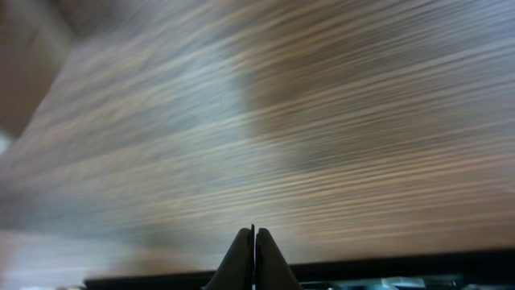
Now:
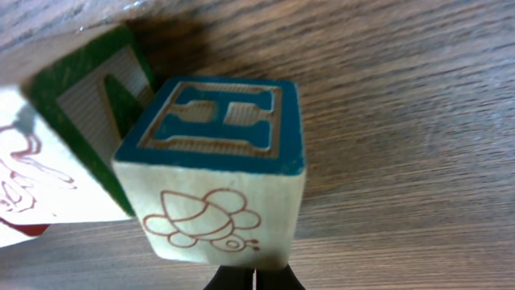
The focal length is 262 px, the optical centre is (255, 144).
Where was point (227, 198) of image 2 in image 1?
out of view
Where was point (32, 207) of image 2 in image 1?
out of view
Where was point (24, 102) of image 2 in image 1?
out of view
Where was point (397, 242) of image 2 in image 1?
[265, 124]
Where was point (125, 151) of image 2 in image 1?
moved
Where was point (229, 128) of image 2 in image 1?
out of view
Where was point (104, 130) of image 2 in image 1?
out of view
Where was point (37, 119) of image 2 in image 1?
out of view
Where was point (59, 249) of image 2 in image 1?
out of view
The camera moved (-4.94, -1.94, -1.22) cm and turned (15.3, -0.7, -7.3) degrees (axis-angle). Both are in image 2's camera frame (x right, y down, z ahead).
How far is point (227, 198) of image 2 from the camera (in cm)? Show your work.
Same point in image 1: out of view, so can't triangulate
Depth by eye ≈ 4.3 cm
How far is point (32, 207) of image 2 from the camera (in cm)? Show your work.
Same point in image 1: out of view, so can't triangulate
Depth by eye ≈ 4.8 cm
